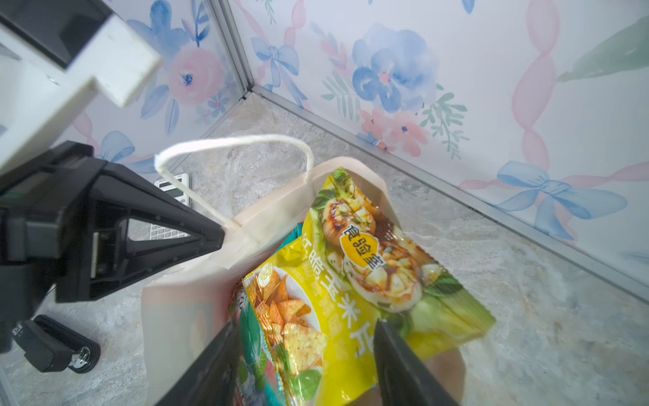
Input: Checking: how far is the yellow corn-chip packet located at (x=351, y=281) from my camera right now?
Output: The yellow corn-chip packet located at (x=351, y=281) sits 143 millimetres from the camera.
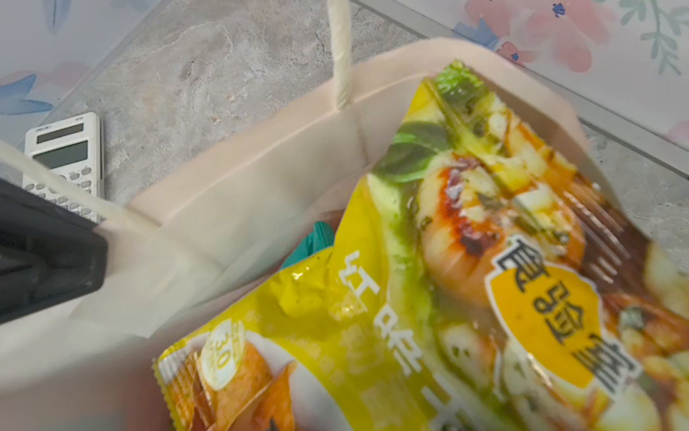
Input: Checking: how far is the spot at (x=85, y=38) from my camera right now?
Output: The spot at (x=85, y=38) sits 528 millimetres from the camera.
